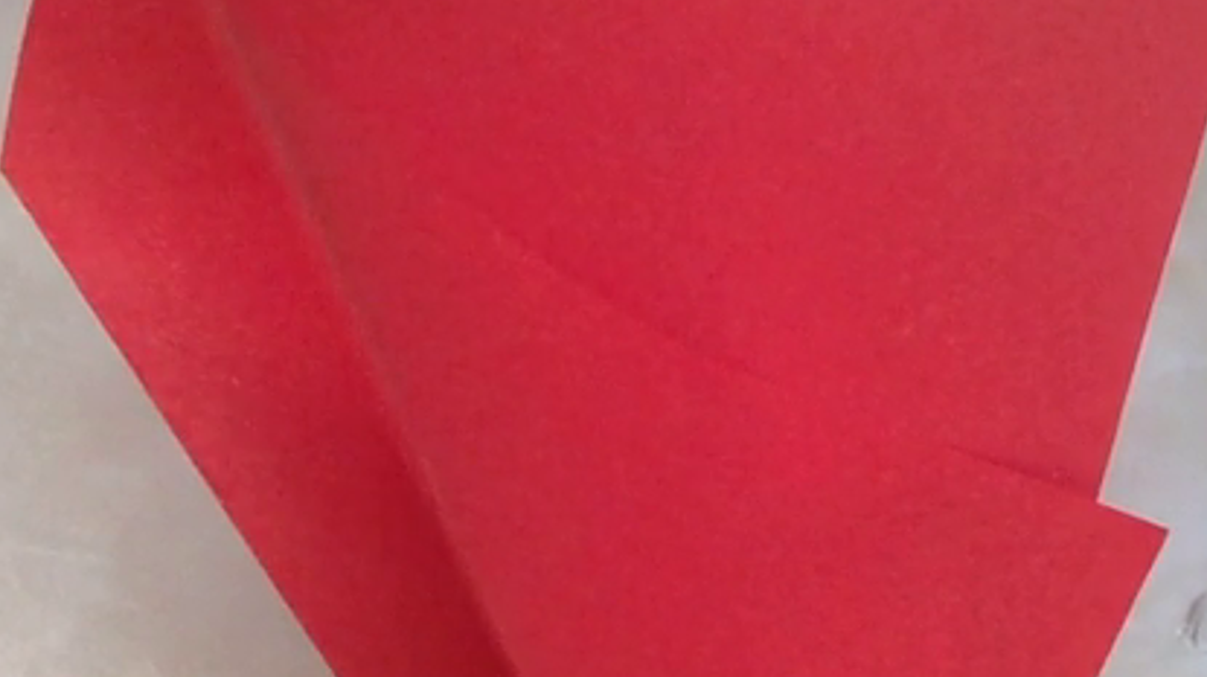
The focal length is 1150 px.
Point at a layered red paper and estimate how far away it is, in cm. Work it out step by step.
Pixel: (612, 178)
Opposite edges: (49, 240), (1109, 443)
Apparent size = sqrt((1109 - 49)**2 + (443 - 240)**2) = 1079 px
Real size ~ 9.1 cm
Distance = focal length * real size / apparent size = 1150 * 9.1 / 1079 = 9.7 cm
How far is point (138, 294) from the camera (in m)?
0.084
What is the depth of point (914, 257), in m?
0.101
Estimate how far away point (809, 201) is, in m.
0.098
